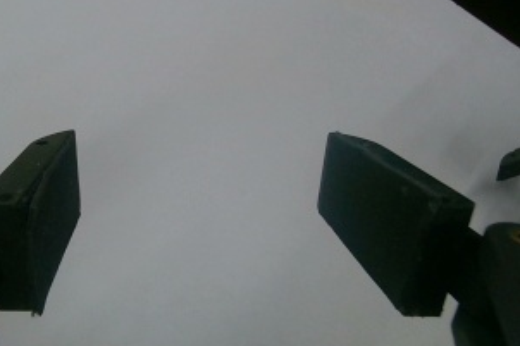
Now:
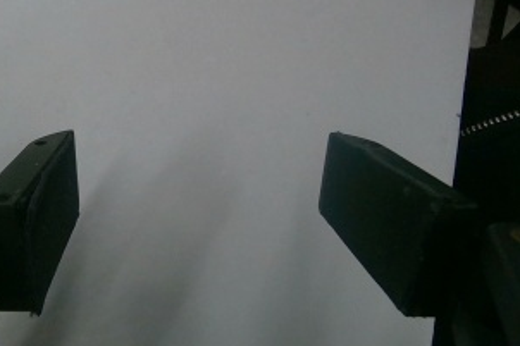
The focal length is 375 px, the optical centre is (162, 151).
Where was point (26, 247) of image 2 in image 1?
on the gripper
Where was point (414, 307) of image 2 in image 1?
on the gripper
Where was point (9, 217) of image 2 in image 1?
on the gripper
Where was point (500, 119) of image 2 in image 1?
out of view
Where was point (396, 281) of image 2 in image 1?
on the gripper
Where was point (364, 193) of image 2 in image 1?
on the gripper
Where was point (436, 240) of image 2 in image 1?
on the gripper
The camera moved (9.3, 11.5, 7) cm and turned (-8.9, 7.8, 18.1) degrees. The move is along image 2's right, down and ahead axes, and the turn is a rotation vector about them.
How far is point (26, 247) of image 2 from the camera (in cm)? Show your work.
In image 1: it moves with the camera, so can't triangulate
Estimated depth ~ 6.8 cm
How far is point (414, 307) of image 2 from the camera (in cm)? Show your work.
In image 1: it moves with the camera, so can't triangulate
Estimated depth ~ 7.3 cm
